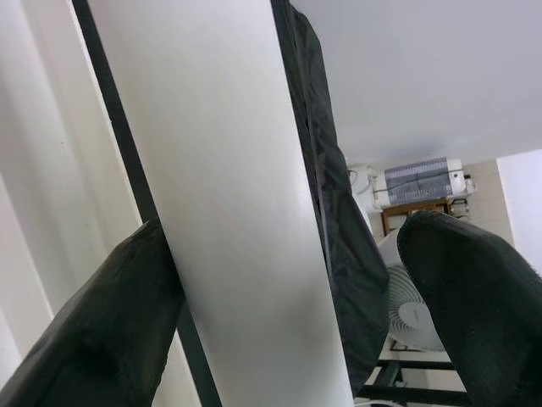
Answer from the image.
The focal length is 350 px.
### Please compute the straight-line distance between point (420, 256) and point (242, 142). (Unit: cm)
Around 6 cm.

### How far is point (259, 346) away from point (188, 108), in cm?
Around 5 cm.

### Check: point (236, 328) nearer than 3.3 cm to camera? Answer yes or no.
No.

### From the viewpoint of this shot, is point (432, 245) under 5 cm away? Answer yes or no.
No.

